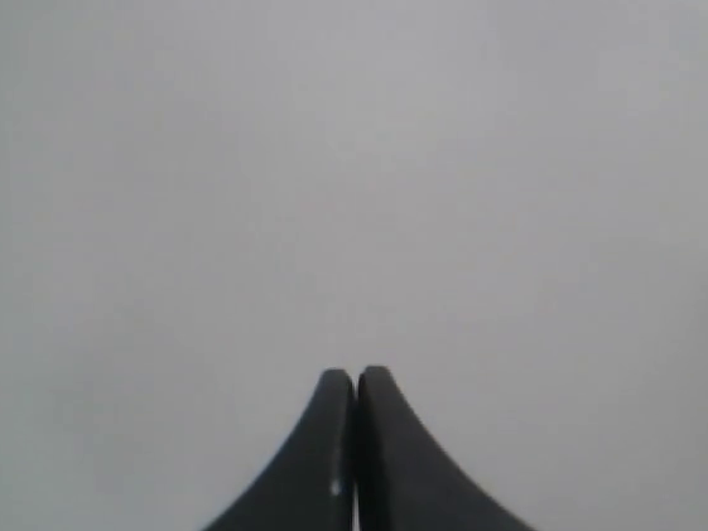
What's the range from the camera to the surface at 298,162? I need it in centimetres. I'd estimate 61.8 centimetres.
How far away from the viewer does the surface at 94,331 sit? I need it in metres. Depth: 0.627 metres.
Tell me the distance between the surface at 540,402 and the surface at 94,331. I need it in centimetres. approx 45.9 centimetres
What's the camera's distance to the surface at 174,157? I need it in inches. I'd say 24.3 inches.
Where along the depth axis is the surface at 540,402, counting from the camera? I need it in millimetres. 651 millimetres, roughly.
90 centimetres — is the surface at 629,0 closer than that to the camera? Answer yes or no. Yes
